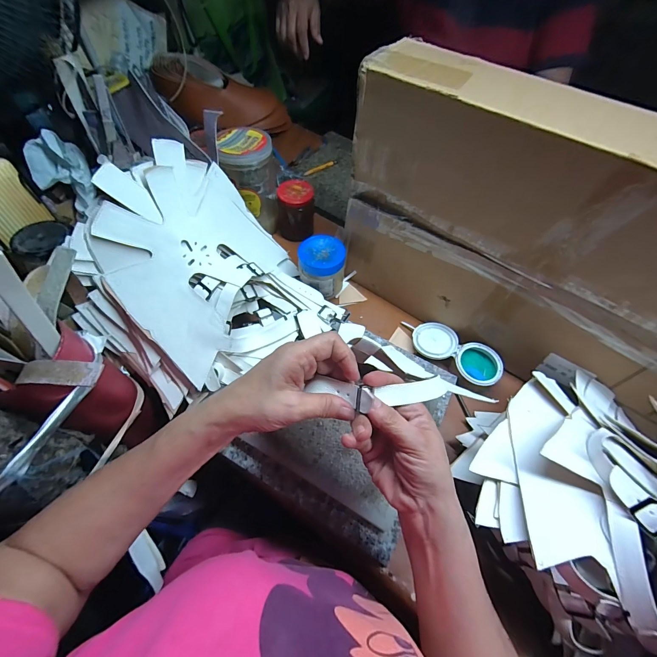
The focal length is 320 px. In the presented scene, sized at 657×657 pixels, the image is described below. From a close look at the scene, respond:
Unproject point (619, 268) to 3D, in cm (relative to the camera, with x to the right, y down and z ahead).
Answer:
(29.9, -6.2, 32.4)

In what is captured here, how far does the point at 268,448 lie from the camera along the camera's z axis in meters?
0.383

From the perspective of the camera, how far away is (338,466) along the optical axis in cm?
37.7

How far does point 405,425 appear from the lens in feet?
0.837

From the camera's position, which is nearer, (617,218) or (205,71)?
(617,218)

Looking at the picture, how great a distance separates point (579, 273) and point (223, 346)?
43.0cm

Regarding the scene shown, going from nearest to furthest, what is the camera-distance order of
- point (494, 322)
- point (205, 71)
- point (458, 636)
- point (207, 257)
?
point (458, 636)
point (207, 257)
point (494, 322)
point (205, 71)

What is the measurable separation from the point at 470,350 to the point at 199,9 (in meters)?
1.217

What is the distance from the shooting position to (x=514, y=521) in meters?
0.302

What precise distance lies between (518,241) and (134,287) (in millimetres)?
462

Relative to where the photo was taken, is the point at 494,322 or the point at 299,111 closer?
the point at 494,322

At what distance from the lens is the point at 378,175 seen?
0.419m

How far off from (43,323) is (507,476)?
457 millimetres

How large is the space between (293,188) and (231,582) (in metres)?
0.562

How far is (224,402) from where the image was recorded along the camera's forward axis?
0.798 ft

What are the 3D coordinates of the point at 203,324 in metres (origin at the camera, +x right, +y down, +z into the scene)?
(-0.162, -0.005, 0.411)

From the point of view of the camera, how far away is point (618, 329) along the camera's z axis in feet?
1.229

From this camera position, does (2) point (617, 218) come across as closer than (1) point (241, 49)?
Yes

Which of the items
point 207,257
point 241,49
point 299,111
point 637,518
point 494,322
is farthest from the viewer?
point 299,111

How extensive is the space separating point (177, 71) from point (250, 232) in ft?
1.593

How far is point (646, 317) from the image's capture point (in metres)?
0.341

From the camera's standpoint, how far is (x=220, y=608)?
0.618 ft

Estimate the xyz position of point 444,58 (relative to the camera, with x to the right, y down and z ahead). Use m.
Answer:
(0.125, -0.292, 0.341)
